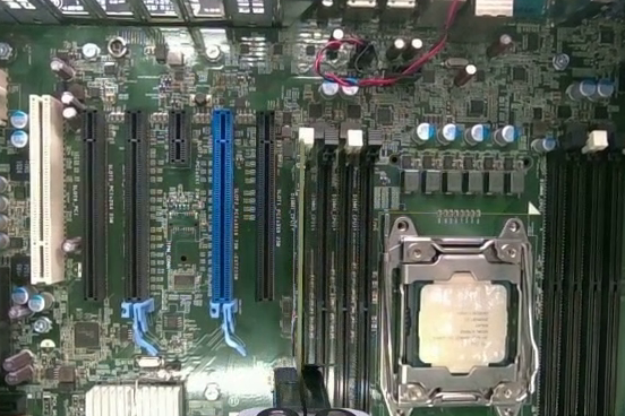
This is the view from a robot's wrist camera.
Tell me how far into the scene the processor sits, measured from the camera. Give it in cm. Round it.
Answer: 22
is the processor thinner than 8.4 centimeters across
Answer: Yes
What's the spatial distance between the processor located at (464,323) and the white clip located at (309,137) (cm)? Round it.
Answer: 12
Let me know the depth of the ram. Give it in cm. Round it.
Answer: 21
